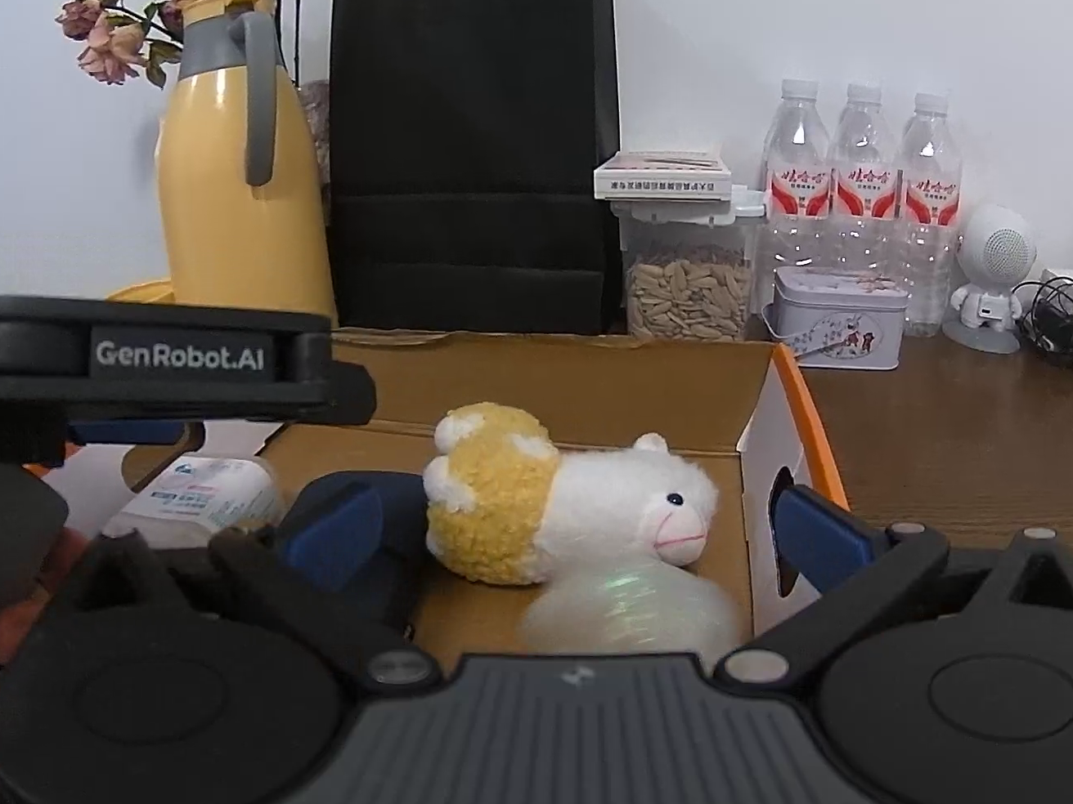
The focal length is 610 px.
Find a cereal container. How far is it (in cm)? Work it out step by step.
Pixel: (686, 252)
Opposite edges: (626, 276), (753, 260)
Size in the image = sqrt((753 - 626)^2 + (276 - 260)^2) = 128 px
Real size ≈ 10.1 cm
Depth = focal length * real size / size in the image = 610 * 10.1 / 128 = 48.1 cm
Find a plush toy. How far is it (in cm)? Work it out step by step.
Pixel: (518, 510)
Opposite edges: (424, 481), (707, 533)
Size in the image = sqrt((707 - 424)^2 + (533 - 481)^2) = 288 px
Real size ≈ 11.2 cm
Depth = focal length * real size / size in the image = 610 * 11.2 / 288 = 23.7 cm
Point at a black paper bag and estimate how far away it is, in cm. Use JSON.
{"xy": [473, 82], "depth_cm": 46.5}
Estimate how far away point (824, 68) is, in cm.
49.6
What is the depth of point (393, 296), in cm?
54.1
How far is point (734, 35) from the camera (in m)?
0.504
